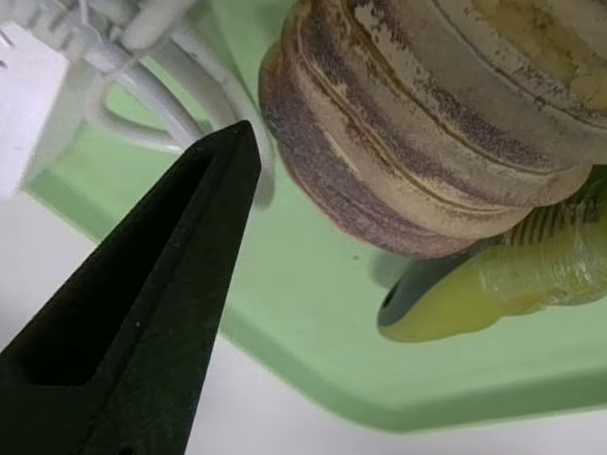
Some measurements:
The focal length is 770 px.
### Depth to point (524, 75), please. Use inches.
The camera is 5 in from point (524, 75).

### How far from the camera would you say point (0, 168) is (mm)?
About 265 mm from the camera.

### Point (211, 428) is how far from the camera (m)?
It's roughly 0.48 m from the lens.

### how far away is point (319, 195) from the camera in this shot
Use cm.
Roughly 18 cm from the viewpoint.

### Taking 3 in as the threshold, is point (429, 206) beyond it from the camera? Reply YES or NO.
YES

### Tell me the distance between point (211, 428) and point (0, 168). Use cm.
Around 26 cm, point to point.

